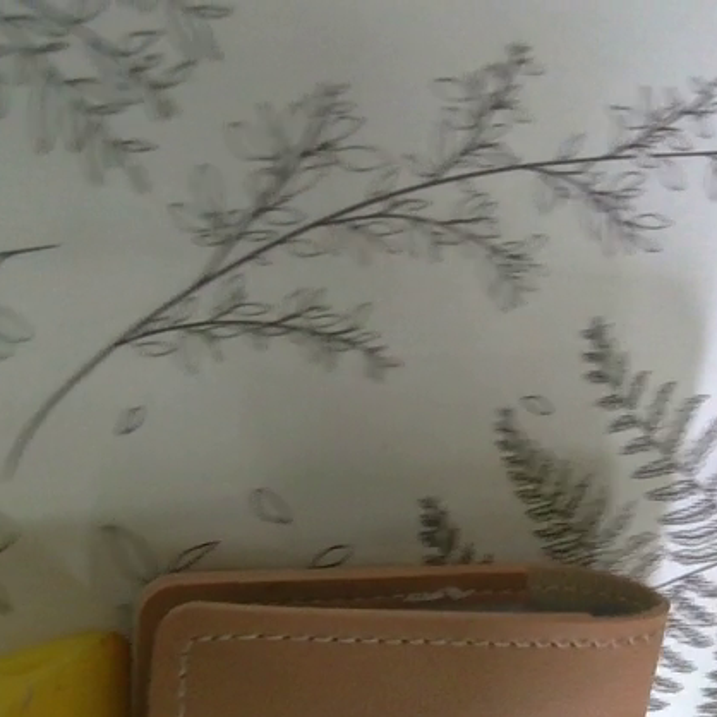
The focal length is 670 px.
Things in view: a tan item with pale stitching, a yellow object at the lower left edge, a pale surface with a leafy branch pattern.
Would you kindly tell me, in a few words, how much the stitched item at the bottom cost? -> Can't tell from a photo.
How far up or down in the gripper frame must the TCP shift to be aligned with the card holder near (398, 704)? -> down 0.2 cm
Could you work out how far sideways the hand needs to shift to line up with the card holder near (398, 704)? -> left 0.7 cm
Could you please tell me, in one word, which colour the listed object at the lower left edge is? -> Yellow
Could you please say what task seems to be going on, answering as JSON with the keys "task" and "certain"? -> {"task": "possibly approaching or handling a tan stitched wallet-like item", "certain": false}
